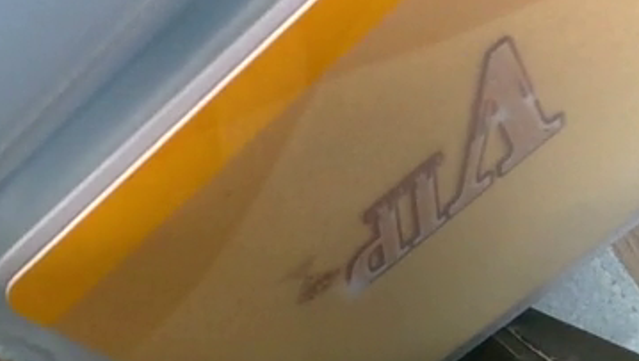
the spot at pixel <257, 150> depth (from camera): 6.4 cm
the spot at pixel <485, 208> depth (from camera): 7.9 cm
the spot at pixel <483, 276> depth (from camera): 8.6 cm
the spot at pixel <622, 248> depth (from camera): 16.4 cm
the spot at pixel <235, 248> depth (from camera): 6.9 cm
